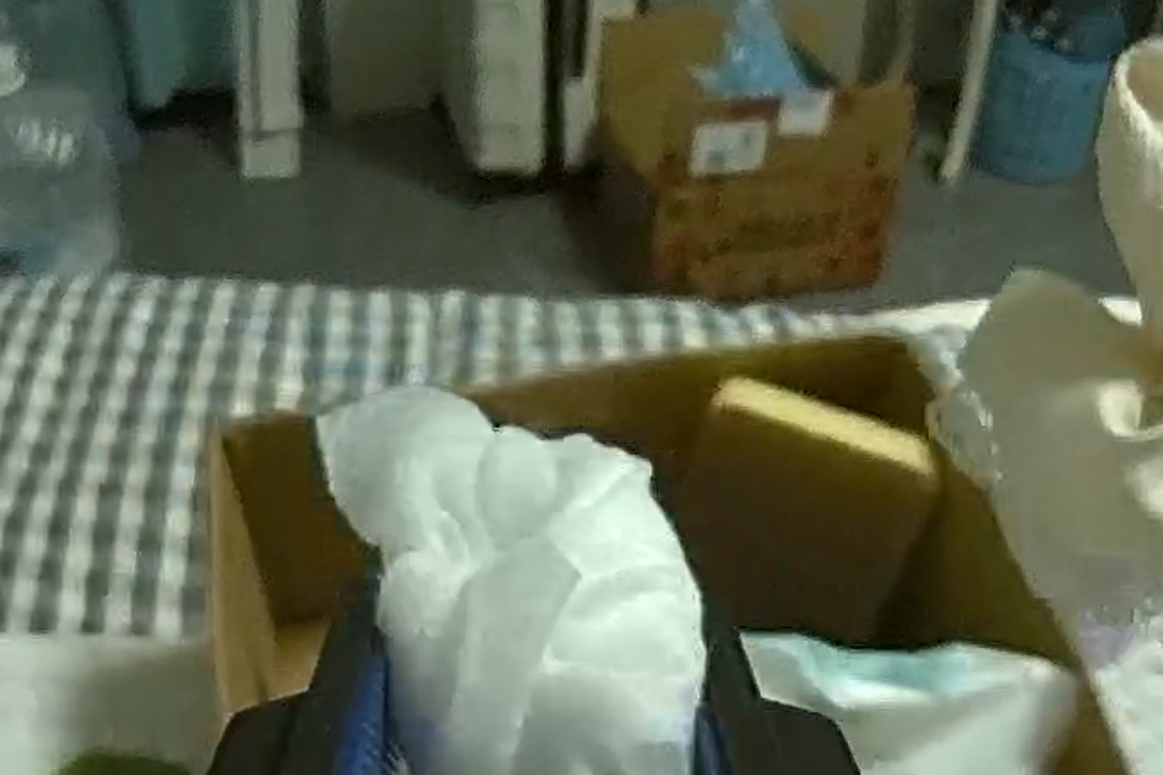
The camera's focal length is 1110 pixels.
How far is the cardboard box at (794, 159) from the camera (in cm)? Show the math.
Physical size ≈ 44.4 cm
Endpoints: (604, 149), (904, 166)
Size in pixels = √((904 - 604)² + (166 - 149)²) = 300 px
Distance = focal length × physical size / size in pixels = 1110 × 44.4 / 300 = 164.3 cm
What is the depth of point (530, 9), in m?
1.61
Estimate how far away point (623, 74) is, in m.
1.67
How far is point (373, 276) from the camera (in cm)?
165.2
